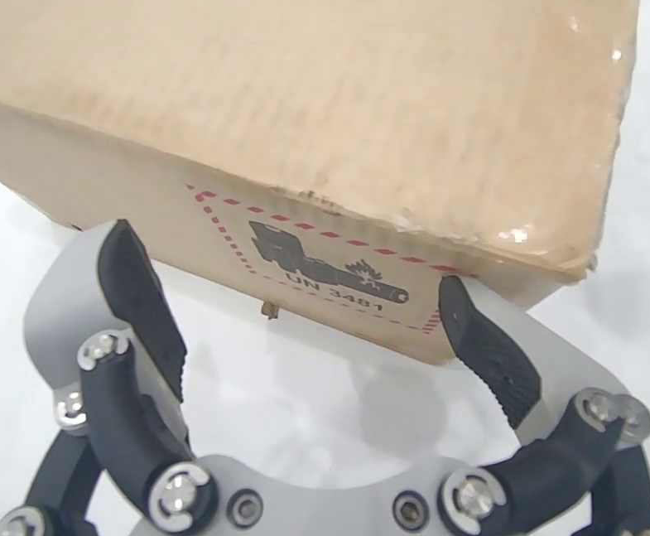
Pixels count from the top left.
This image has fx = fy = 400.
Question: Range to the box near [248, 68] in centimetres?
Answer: 11.5 cm

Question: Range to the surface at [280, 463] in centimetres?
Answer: 23.1 cm

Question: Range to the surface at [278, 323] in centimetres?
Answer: 26.0 cm

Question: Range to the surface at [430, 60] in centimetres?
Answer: 11.1 cm

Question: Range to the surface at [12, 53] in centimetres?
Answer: 12.3 cm

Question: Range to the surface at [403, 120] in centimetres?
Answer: 10.7 cm

